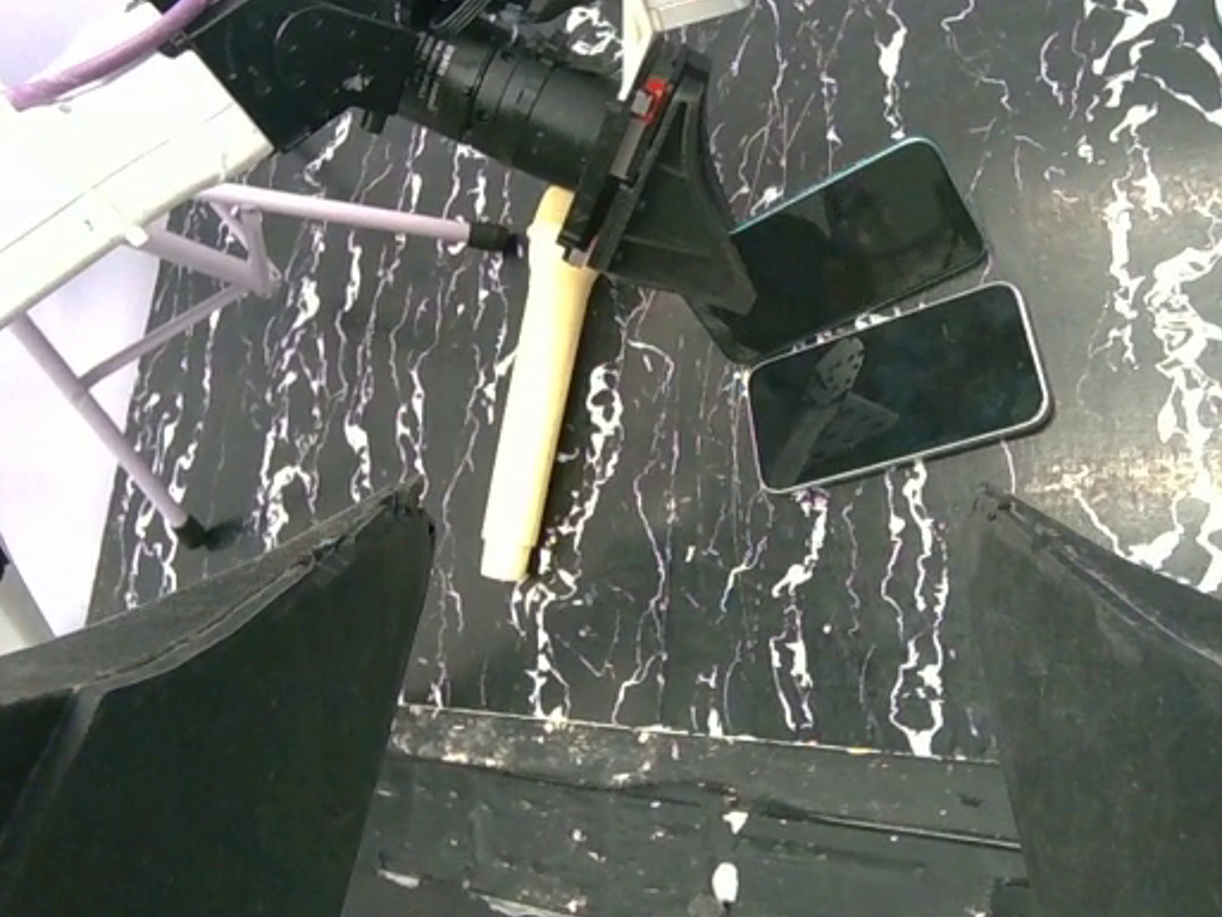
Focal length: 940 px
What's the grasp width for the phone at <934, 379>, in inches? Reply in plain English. The breadth of the phone at <934, 379> is about 2.8 in.
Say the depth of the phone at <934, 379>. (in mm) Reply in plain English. The camera is separated from the phone at <934, 379> by 441 mm.
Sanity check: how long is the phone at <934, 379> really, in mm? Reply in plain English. At its longest, the phone at <934, 379> measures roughly 143 mm.
